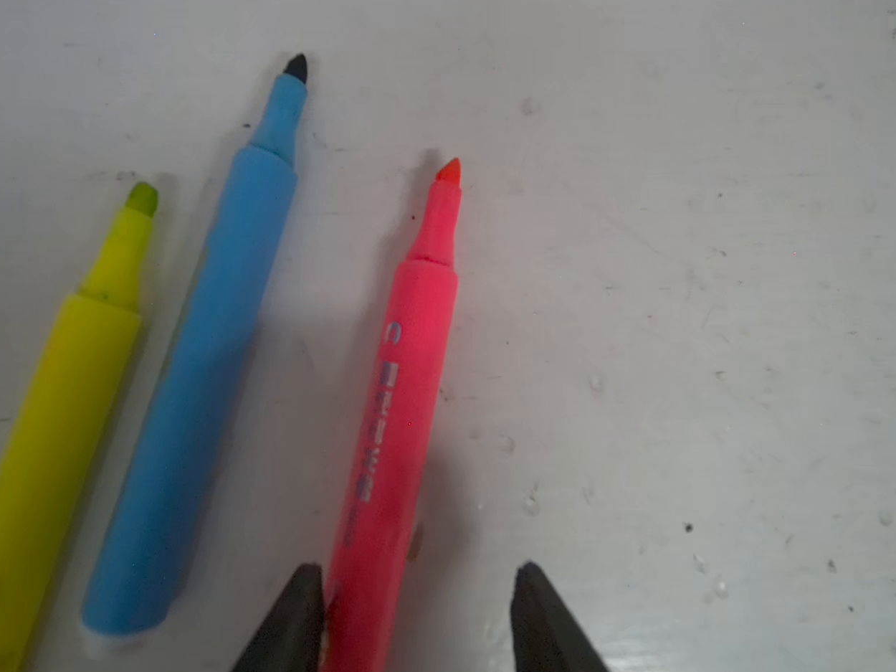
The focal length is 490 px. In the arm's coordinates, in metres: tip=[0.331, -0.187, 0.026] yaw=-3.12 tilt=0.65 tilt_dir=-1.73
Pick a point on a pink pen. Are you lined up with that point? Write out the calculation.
Pink pen: at (401, 412)
Going straight down, the gripper lands at: (406, 578)
Offset right in the image ~ 0.000 m
Offset up in the image ~ 0.032 m
Image right, in the arm's axes = (cos(yaw), sin(yaw)) = (cos(-3.12), sin(-3.12)) = (-1.000, -0.022)
Image up, in the arm's axes = (-sin(yaw), cos(yaw)) = (0.022, -1.000)
Move = offset right * image right + offset up * image up = 0.000 * (-1.000, -0.022) + 0.032 * (0.022, -1.000) = (0.001, -0.032) m
New position = tip + move = (0.331, -0.187) + (0.001, -0.032) = (0.332, -0.219) m
Distance to move = sqrt(0.001**2 + (-0.032)**2) = 0.032 m
Lined up (within 0.02 m)? 0.032 >= 0.02, so no
